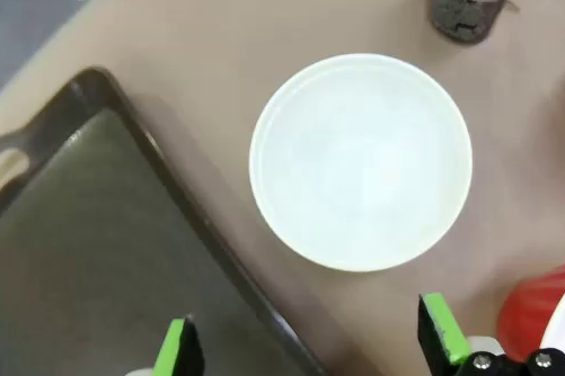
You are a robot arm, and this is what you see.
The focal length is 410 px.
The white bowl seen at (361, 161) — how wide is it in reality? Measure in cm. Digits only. 11
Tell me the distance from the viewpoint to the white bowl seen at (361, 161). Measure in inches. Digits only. 9
